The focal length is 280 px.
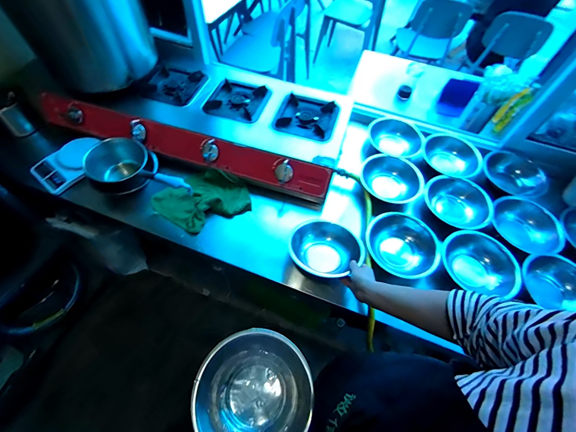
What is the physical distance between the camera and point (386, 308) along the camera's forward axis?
1.708 ft

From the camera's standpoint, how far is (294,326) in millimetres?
1337

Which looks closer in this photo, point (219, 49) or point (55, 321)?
point (55, 321)

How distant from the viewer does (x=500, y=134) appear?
3.824 feet

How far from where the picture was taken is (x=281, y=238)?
865 millimetres

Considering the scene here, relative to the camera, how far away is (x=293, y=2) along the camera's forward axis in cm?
171.1

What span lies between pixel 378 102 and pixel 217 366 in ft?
4.224

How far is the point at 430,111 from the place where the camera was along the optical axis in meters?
1.201

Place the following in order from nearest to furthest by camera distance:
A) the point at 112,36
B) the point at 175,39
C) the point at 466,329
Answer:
the point at 466,329, the point at 112,36, the point at 175,39

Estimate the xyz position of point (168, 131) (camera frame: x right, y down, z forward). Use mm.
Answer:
(-350, -248, 825)

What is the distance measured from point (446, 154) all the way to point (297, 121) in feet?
1.660

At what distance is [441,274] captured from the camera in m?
0.685

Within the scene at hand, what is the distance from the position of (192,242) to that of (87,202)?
1.053 feet

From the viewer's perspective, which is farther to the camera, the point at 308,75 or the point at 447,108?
the point at 308,75

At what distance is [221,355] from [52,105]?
3.000ft

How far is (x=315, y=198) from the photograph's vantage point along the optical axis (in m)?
0.812

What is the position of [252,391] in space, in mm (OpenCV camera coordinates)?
(-61, 301, 484)

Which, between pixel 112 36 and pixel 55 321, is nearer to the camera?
pixel 112 36

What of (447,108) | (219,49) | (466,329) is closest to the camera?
(466,329)

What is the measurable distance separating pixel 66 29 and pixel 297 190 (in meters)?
0.719

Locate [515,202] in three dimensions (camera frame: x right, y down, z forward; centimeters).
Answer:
(66.0, -3.8, 81.7)

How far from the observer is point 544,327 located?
0.264 metres

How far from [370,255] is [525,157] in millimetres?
646
